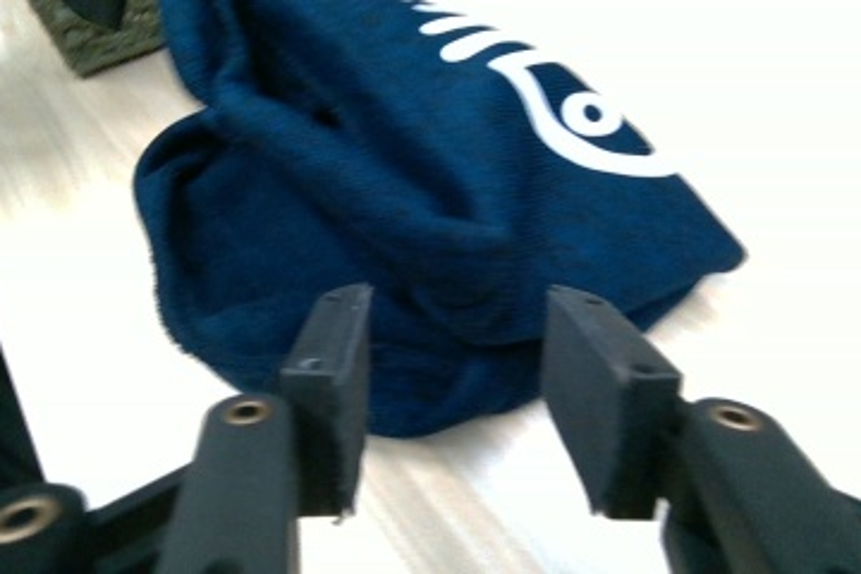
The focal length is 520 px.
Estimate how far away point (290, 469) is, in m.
0.060
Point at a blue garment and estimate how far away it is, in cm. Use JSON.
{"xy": [400, 159], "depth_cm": 17.9}
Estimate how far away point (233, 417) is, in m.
0.069
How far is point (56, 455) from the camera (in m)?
0.177
